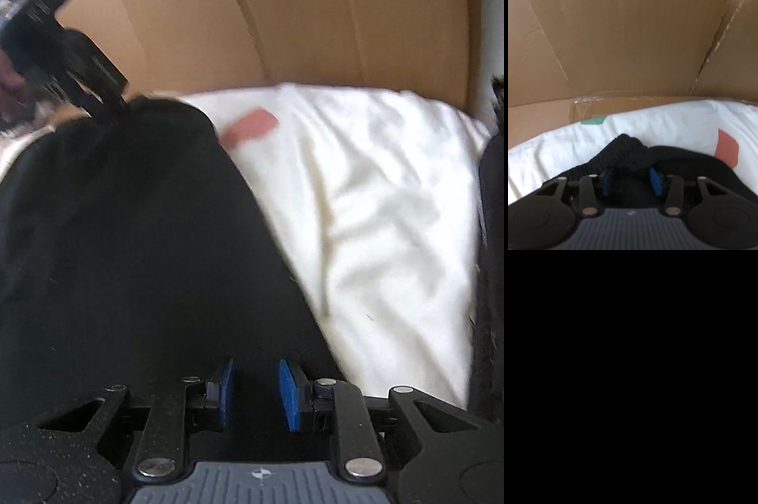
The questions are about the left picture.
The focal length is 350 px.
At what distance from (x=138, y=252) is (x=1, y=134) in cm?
56.9

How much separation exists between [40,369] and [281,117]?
0.945 feet

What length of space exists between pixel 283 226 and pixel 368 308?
0.253 ft

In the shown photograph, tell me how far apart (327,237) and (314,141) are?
103mm

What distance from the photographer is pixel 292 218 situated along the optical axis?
8.94 inches

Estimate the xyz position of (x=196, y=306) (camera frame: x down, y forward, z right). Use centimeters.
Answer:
(3.0, 19.6, -3.1)

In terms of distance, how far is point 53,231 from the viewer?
26.5 centimetres

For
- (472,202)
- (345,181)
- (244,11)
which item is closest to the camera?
(472,202)

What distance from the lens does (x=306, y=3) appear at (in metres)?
0.283

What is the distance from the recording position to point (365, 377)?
0.154 metres

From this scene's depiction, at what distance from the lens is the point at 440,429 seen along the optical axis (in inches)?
2.74

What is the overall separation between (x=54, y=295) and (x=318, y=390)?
210mm

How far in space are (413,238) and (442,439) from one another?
0.519 feet

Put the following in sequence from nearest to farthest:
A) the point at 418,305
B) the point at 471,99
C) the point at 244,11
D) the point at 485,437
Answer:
the point at 485,437, the point at 418,305, the point at 471,99, the point at 244,11

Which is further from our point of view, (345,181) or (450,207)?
(345,181)

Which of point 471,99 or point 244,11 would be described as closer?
point 471,99

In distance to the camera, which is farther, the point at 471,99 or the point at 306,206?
the point at 471,99

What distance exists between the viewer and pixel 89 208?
10.59 inches

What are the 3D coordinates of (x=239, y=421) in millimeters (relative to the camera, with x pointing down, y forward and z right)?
(71, 138, -6)

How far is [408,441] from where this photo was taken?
0.214 feet

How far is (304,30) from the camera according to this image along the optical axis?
313 mm

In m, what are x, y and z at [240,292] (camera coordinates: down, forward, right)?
(0.022, 0.195, -0.006)

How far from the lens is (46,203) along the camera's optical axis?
285mm
